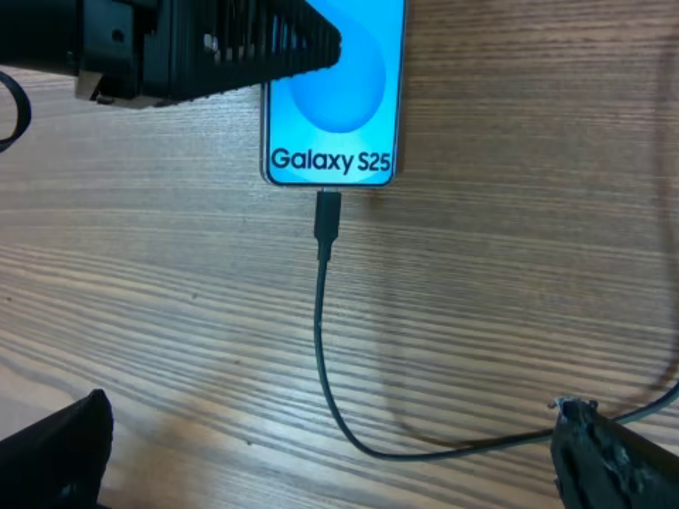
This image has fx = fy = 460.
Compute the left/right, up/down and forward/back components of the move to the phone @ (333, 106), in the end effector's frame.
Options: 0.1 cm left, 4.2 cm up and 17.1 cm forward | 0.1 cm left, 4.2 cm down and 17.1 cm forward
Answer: 0.1 cm left, 4.2 cm up and 17.1 cm forward
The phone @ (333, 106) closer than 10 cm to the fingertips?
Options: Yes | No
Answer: No
